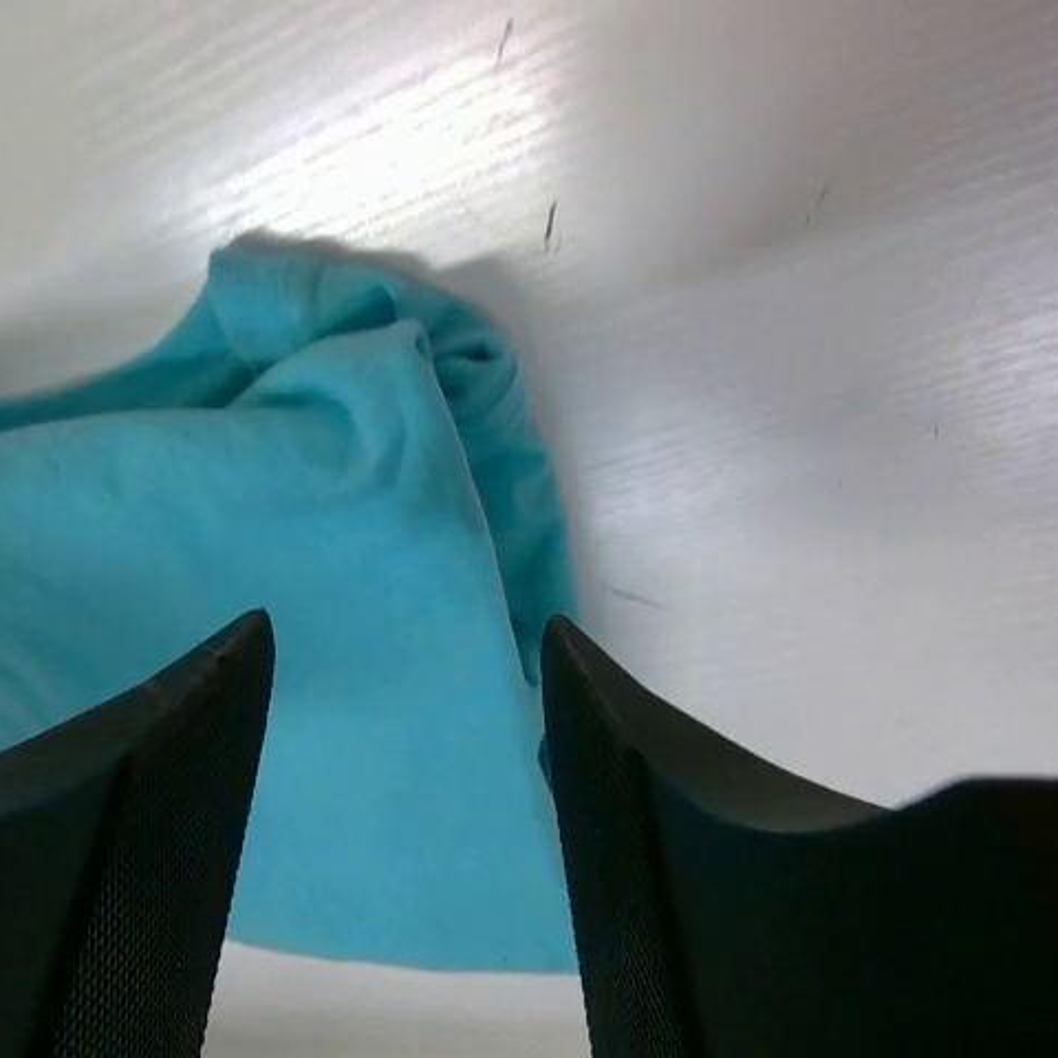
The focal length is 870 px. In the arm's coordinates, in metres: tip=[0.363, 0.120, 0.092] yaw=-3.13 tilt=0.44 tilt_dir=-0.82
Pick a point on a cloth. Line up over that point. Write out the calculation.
Cloth: pixel (322, 457)
Going straight down, the gripper lands at: (464, 529)
Offset right in the picture ~ -0.030 m
Offset up in the picture ~ 0.012 m
Picture right, in the arm's axes = (cos(yaw), sin(yaw)) = (cos(-3.13), sin(-3.13)) = (-1.000, -0.012)
Picture up, in the arm's axes = (-sin(yaw), cos(yaw)) = (0.012, -1.000)
Move = offset right * picture right + offset up * picture up = -0.030 * (-1.000, -0.012) + 0.012 * (0.012, -1.000) = (0.030, -0.012) m
New position = tip + move = (0.363, 0.120) + (0.030, -0.012) = (0.393, 0.108) m
Distance to move = sqrt(0.030**2 + (-0.012)**2) = 0.032 m
Already lined up (within 0.02 m)? 0.032 >= 0.02, so no
